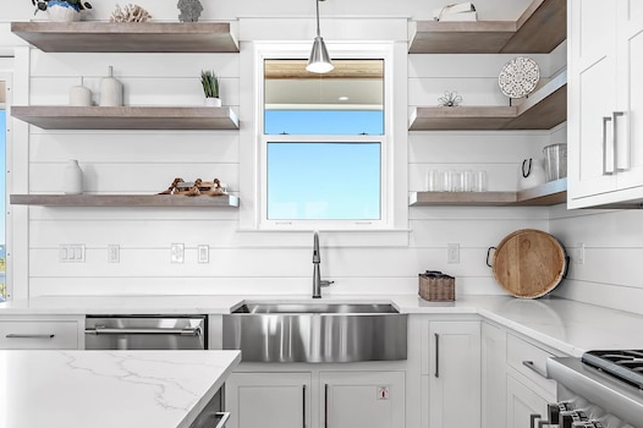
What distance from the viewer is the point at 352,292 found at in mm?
3387

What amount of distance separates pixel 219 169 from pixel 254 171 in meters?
0.22

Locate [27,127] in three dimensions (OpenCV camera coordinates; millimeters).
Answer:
(-1766, -517, 3433)

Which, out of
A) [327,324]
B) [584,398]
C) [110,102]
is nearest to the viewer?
[584,398]

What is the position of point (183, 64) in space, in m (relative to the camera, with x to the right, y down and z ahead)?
(-0.83, -0.90, 3.44)

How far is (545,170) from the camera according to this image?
9.29ft

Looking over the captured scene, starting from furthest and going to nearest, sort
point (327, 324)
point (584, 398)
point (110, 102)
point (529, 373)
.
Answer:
1. point (110, 102)
2. point (327, 324)
3. point (529, 373)
4. point (584, 398)

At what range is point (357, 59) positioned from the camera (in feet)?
11.5

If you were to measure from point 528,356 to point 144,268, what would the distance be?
2.27 meters

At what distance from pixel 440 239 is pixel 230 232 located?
1.27m

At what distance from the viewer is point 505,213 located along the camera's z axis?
11.1 feet

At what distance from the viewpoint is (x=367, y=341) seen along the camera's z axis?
2716 mm

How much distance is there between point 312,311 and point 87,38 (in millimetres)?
1988

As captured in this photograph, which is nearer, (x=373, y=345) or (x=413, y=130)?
(x=373, y=345)

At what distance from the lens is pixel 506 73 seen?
10.4ft

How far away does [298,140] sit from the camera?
3478 mm

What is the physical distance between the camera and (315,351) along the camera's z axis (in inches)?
107

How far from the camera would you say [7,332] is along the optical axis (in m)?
2.80

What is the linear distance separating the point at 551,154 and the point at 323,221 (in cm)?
139

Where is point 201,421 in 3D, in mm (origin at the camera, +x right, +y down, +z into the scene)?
(-259, 446, 1220)

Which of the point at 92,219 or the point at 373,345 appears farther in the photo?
the point at 92,219

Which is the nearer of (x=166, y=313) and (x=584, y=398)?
(x=584, y=398)

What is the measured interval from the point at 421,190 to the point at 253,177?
1013 millimetres
